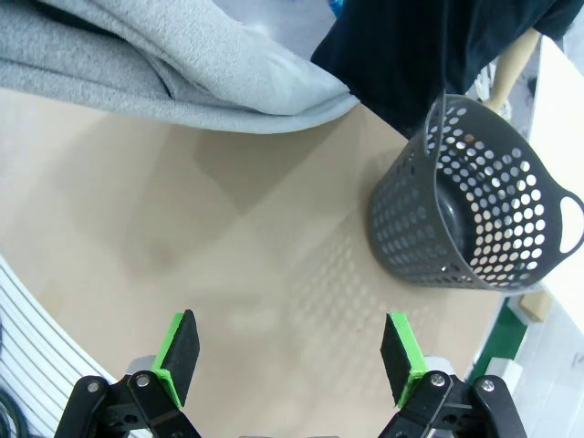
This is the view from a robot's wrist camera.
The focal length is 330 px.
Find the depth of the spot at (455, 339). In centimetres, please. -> around 49 cm
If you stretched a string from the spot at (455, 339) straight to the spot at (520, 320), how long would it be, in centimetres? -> around 135 cm
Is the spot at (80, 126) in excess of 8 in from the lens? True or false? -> true
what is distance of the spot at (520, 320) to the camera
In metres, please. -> around 1.42 m
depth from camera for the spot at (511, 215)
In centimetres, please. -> around 43 cm
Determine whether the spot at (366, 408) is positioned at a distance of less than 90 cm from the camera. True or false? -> true
